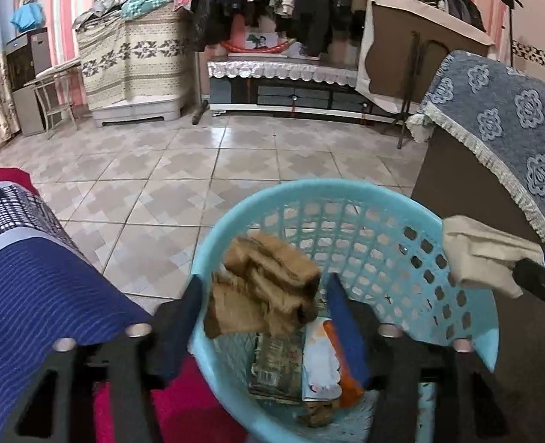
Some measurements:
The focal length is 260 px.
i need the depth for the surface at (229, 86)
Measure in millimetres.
About 1620 mm from the camera.
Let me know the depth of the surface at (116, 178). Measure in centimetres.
112.2 cm.
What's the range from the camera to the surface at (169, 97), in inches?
61.1 in from the camera.
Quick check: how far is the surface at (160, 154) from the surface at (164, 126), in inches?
That's roughly 16.5 in.
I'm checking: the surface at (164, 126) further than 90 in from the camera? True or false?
false
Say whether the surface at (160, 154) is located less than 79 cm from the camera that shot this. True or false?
false
